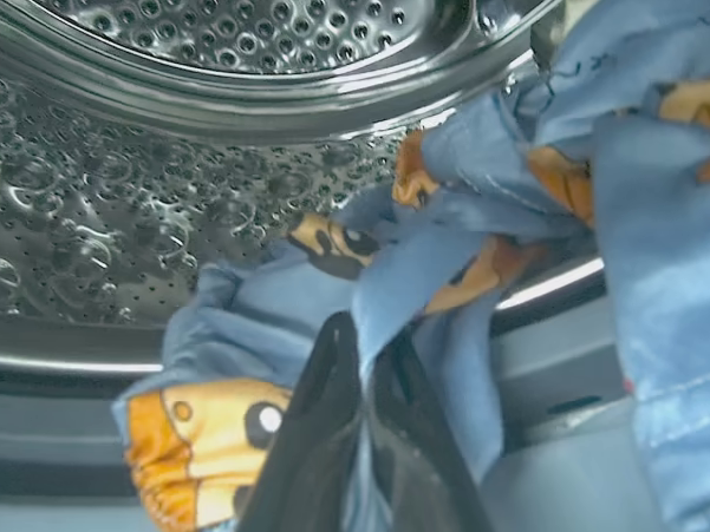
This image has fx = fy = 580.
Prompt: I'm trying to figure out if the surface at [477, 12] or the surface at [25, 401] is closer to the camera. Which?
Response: Depth-wise, of the surface at [477, 12] and the surface at [25, 401], the nearer is the surface at [25, 401].

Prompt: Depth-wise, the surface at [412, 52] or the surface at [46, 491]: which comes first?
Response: Checking the surface at [412, 52] against the surface at [46, 491], the one with less depth is the surface at [46, 491].

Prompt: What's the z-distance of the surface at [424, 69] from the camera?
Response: The surface at [424, 69] has a depth from the camera of 38.6 centimetres.

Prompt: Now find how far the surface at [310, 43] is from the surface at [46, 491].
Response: The distance from the surface at [46, 491] to the surface at [310, 43] is 32.3 centimetres.

